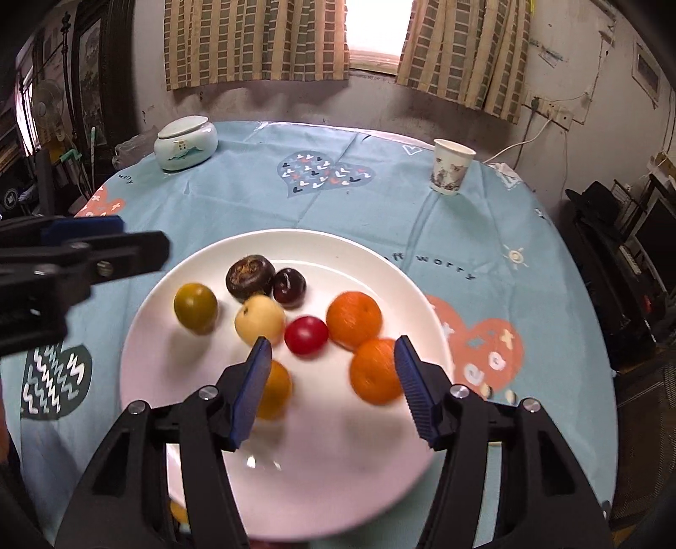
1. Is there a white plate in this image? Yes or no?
yes
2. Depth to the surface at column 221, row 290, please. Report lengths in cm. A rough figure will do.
~23 centimeters
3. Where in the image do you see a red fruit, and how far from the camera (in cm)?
column 306, row 334, 18 centimeters
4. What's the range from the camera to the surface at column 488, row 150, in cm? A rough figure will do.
~85 centimeters
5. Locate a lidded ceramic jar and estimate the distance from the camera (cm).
column 185, row 141, 37 centimeters
